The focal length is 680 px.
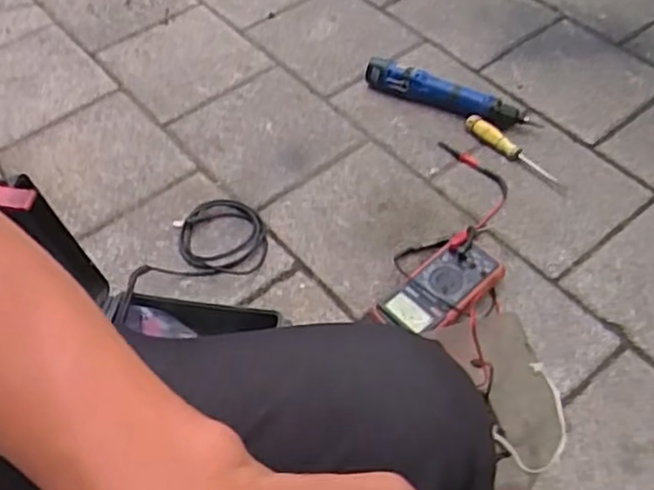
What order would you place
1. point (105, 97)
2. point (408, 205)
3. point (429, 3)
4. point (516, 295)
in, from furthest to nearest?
point (429, 3) > point (105, 97) > point (408, 205) > point (516, 295)

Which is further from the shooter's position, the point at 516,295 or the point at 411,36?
the point at 411,36

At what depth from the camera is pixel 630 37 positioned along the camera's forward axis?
124.0 cm

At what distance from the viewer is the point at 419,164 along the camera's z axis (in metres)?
1.077

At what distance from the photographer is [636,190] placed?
1030 millimetres

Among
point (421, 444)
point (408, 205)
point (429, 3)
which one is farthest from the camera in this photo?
point (429, 3)

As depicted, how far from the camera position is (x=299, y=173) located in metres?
1.073

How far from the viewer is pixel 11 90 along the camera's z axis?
1179 millimetres

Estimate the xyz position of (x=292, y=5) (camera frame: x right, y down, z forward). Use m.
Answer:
(-0.068, -0.473, 1.344)

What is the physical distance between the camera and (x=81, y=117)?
1.138 metres

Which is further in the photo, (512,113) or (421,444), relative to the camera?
(512,113)

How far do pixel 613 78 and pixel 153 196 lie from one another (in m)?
0.799

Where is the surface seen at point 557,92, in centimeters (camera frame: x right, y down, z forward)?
(39.1, -25.8, 115.1)

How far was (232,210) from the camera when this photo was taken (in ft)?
3.347

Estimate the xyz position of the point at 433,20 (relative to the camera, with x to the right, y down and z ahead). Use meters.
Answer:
(0.202, -0.424, 1.283)

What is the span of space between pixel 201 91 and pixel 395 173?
0.383m

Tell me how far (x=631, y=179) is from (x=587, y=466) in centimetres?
47.1

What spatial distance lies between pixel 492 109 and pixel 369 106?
0.683 ft

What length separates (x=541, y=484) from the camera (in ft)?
2.571

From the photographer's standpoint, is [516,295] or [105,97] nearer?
[516,295]

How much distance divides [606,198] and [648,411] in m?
0.334

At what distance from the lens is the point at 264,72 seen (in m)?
1.218

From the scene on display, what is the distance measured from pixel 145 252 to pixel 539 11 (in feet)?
2.789
